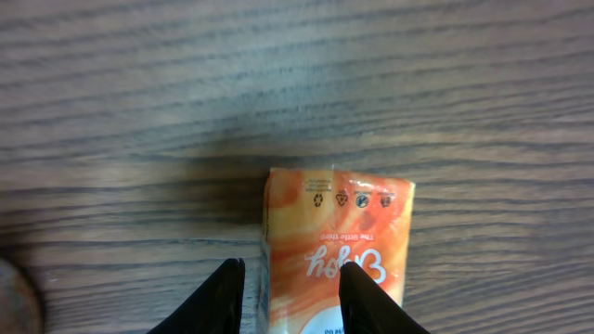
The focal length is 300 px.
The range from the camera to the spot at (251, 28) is 12.3 cm.
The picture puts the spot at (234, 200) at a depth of 12.6 cm.
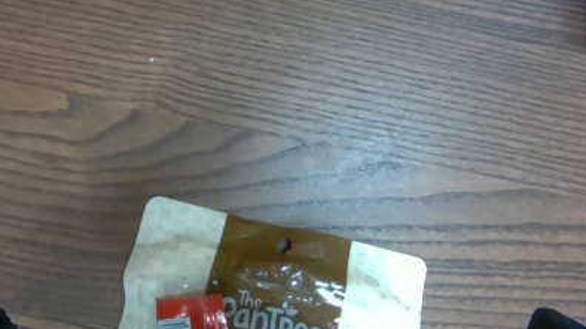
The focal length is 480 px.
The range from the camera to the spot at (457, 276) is 27.4 cm.
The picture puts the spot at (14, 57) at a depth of 25.8 cm.
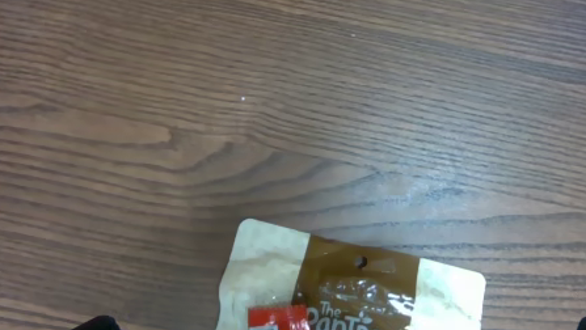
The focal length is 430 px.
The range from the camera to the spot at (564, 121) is 25.9 cm.
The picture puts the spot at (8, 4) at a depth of 29.7 cm.
